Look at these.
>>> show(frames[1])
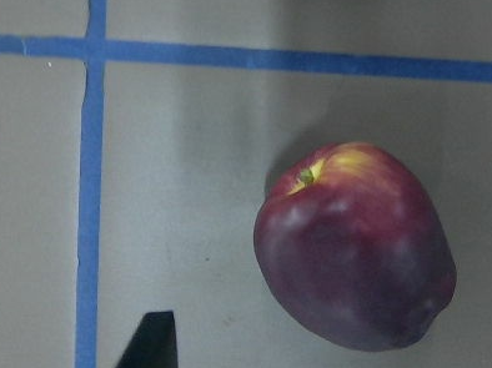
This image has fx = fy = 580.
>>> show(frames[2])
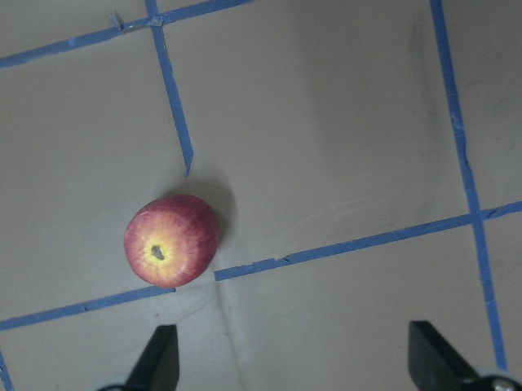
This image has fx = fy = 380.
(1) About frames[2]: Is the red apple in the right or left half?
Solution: left
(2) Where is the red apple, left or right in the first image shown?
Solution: right
